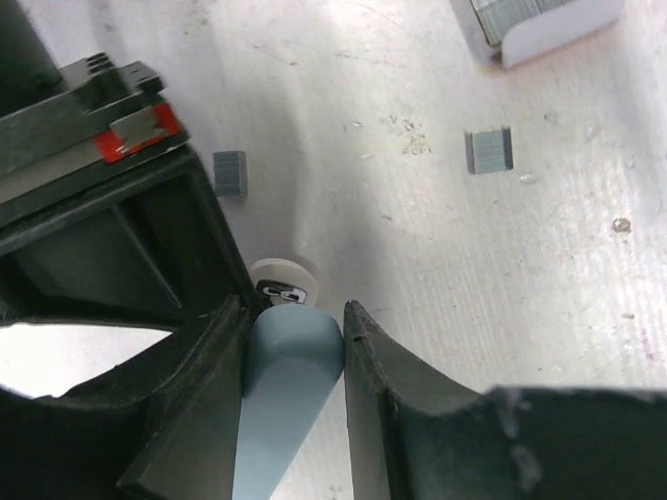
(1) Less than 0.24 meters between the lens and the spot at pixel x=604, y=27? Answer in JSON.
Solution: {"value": true}
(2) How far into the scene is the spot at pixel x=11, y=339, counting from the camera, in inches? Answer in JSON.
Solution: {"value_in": 8.9}
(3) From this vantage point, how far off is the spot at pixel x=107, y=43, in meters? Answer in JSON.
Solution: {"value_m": 0.196}
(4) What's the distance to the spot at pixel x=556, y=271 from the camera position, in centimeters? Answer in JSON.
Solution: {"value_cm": 16.0}
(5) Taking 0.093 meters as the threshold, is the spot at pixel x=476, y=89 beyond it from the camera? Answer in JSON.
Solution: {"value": true}
